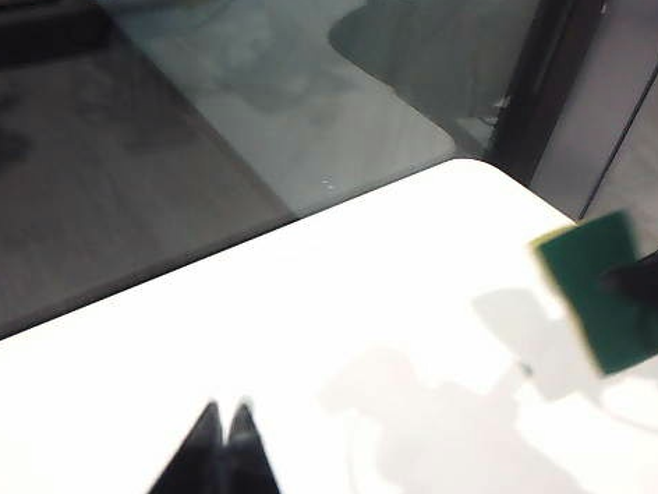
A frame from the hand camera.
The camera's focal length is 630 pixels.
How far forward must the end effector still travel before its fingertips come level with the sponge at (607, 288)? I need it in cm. 29.6 centimetres
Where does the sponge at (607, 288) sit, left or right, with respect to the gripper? right
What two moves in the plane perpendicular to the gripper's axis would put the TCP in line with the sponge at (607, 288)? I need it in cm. 23.4 centimetres to the right; 21.2 centimetres down
